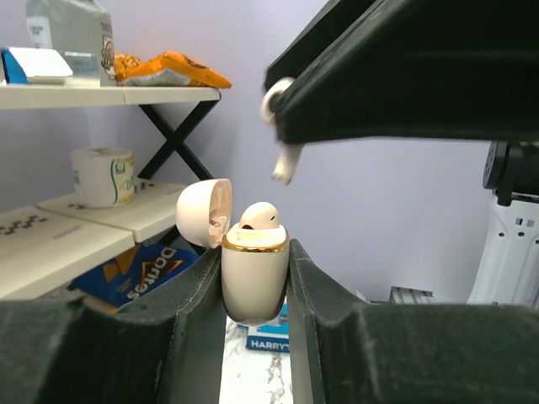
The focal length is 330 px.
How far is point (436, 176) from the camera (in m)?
0.68
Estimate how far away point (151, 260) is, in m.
0.70
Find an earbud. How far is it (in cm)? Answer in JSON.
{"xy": [261, 216], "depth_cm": 13.1}
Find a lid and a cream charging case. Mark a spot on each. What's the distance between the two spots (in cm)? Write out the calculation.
Lid: at (205, 202), depth ~ 10.9 cm
Cream charging case: at (253, 254), depth ~ 9.9 cm
Difference in the image plane ~ 2.3 cm
Depth difference = 10.9 - 9.9 = 1.0 cm
Distance = sqrt(difference in the image plane**2 + depth difference**2) = sqrt(2.3**2 + 1.0**2) = 2.5 cm
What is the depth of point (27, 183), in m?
0.61
